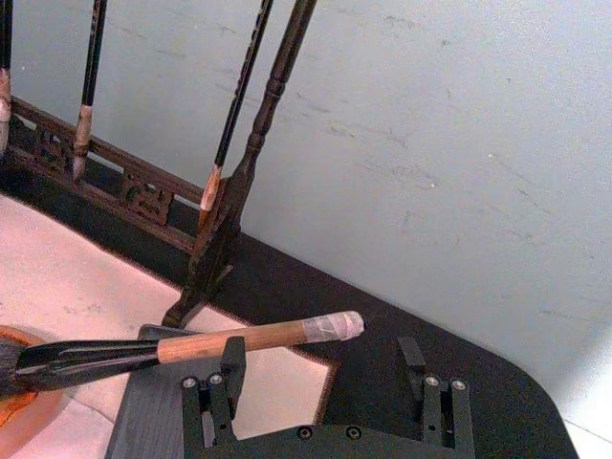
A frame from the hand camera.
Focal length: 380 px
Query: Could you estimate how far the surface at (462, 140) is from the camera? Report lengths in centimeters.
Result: 38.6 cm
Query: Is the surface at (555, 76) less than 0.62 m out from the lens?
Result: Yes
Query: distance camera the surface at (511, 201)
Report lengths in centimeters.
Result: 39.4 cm
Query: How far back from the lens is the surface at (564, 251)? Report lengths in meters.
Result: 0.397 m
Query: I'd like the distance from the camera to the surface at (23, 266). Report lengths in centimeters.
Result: 30.5 cm
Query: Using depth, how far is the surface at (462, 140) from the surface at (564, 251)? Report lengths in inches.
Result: 6.4 in
